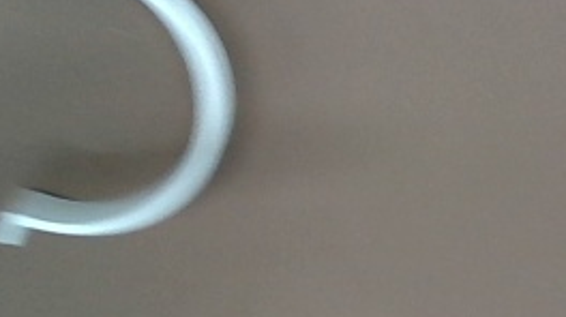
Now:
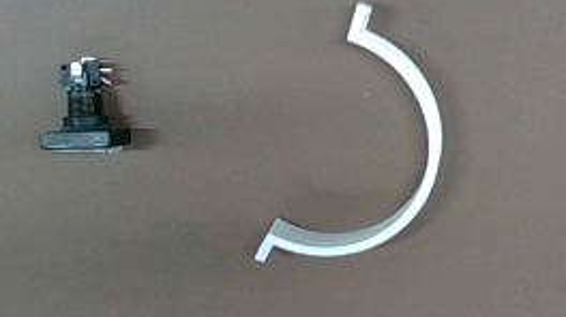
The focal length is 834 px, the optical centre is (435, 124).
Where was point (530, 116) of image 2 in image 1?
[333, 53]
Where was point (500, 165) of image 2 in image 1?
[300, 113]
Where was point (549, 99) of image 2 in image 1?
[355, 31]
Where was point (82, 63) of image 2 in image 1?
out of view
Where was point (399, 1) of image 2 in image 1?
out of view
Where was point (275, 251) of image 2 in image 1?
[29, 226]
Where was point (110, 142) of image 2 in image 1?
out of view
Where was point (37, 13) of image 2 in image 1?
out of view
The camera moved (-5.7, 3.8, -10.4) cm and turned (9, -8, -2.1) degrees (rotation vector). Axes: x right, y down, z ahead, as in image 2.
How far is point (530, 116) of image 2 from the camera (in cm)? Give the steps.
In image 1: (333, 53)
Lens distortion: small
Corrected for the turn = (333, 53) rotated by (-9, 8, 2.1) degrees = (450, 183)
Parallax in x = 450 - 530 = -80 px
Pixels from centre = 450 - 435 = 15 px
Depth = (focal length × move right - pixels from centre × move ahead) / parallax = (834 × (-5.7) - 15 × (-10.4)) / (-80) = (-4753.8 - (-156)) / (-80) = -4597.8 / (-80) = 57.5 cm
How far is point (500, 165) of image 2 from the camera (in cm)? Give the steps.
In image 1: (300, 113)
Lens distortion: small
Corrected for the turn = (300, 113) rotated by (-9, 8, 2.1) degrees = (415, 242)
Parallax in x = 415 - 500 = -85 px
Pixels from centre = 415 - 435 = -20 px
Depth = (focal length × move right - pixels from centre × move ahead) / parallax = (834 × (-5.7) - (-20) × (-10.4)) / (-85) = (-4753.8 - 208) / (-85) = -4961.8 / (-85) = 58.4 cm
